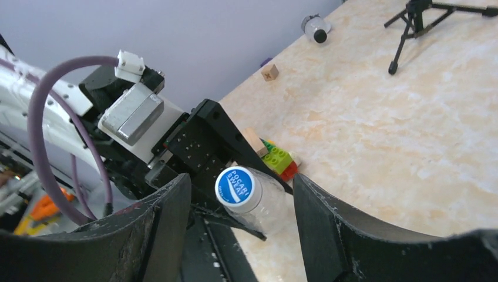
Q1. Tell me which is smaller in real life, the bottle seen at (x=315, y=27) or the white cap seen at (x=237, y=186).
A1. The white cap.

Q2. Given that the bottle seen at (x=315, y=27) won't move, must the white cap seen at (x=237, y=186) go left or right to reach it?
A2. Right.

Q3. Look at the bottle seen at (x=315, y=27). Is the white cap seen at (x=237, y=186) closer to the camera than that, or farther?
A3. Closer.

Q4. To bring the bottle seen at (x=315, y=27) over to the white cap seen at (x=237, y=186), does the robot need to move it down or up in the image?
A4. Down.

